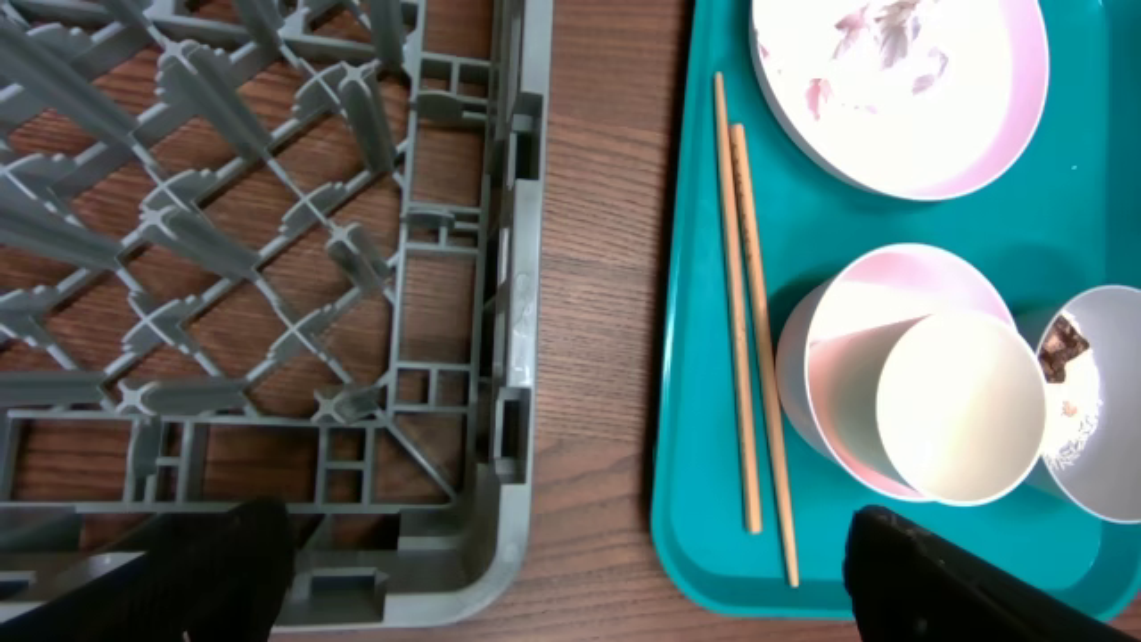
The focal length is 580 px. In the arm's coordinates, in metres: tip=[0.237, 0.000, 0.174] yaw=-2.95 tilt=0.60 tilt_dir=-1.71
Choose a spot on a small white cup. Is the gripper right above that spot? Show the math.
Small white cup: pixel (960, 395)
Going straight down, the gripper lands at: (509, 460)
Offset right in the picture ≈ 0.179 m
Offset up in the picture ≈ 0.019 m
Picture right, in the arm's axes = (cos(yaw), sin(yaw)) = (cos(-2.95), sin(-2.95)) = (-0.982, -0.190)
Picture up, in the arm's axes = (-sin(yaw), cos(yaw)) = (0.190, -0.982)
Move = offset right * picture right + offset up * picture up = 0.179 * (-0.982, -0.190) + 0.019 * (0.190, -0.982) = (-0.172, -0.053) m
Target = tip + move = (0.237, 0.000) + (-0.172, -0.053) = (0.065, -0.053) m
Distance to move = sqrt((-0.172)^2 + (-0.053)^2) = 0.180 m
Lined up (within 0.02 m)? 0.180 >= 0.02, so no
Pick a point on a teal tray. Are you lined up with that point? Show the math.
Teal tray: pixel (1047, 229)
Going straight down, the gripper lands at: (509, 460)
Offset right in the picture ≈ 0.339 m
Offset up in the picture ≈ 0.120 m
Picture right, in the arm's axes = (cos(yaw), sin(yaw)) = (cos(-2.95), sin(-2.95)) = (-0.982, -0.190)
Picture up, in the arm's axes = (-sin(yaw), cos(yaw)) = (0.190, -0.982)
Move = offset right * picture right + offset up * picture up = 0.339 * (-0.982, -0.190) + 0.120 * (0.190, -0.982) = (-0.310, -0.182) m
Target = tip + move = (0.237, 0.000) + (-0.310, -0.182) = (-0.073, -0.182) m
Distance to move = sqrt((-0.310)^2 + (-0.182)^2) = 0.359 m
Lined up (within 0.02 m)? 0.359 >= 0.02, so no
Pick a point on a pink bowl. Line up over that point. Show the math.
Pink bowl: pixel (910, 282)
Going straight down, the gripper lands at: (509, 460)
Offset right in the picture ≈ 0.207 m
Offset up in the picture ≈ 0.075 m
Picture right, in the arm's axes = (cos(yaw), sin(yaw)) = (cos(-2.95), sin(-2.95)) = (-0.982, -0.190)
Picture up, in the arm's axes = (-sin(yaw), cos(yaw)) = (0.190, -0.982)
Move = offset right * picture right + offset up * picture up = 0.207 * (-0.982, -0.190) + 0.075 * (0.190, -0.982) = (-0.189, -0.113) m
Target = tip + move = (0.237, 0.000) + (-0.189, -0.113) = (0.048, -0.113) m
Distance to move = sqrt((-0.189)^2 + (-0.113)^2) = 0.220 m
Lined up already (within 0.02 m)? 0.220 >= 0.02, so no
